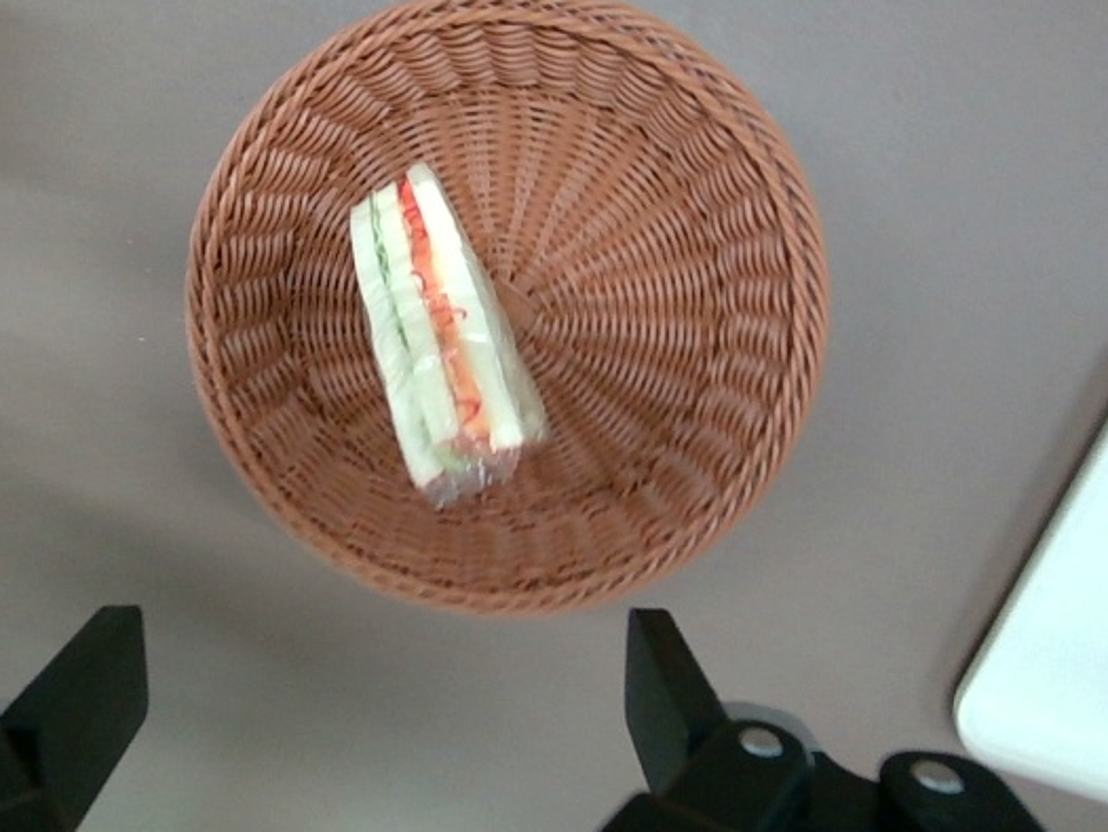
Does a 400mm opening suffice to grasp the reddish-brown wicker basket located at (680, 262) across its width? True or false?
True
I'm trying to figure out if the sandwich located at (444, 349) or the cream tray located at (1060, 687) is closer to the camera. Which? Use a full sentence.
Between the sandwich located at (444, 349) and the cream tray located at (1060, 687), the one closer to the camera is the sandwich.
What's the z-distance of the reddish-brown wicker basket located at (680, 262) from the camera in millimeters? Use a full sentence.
From where the picture was taken, the reddish-brown wicker basket located at (680, 262) is about 399mm away.
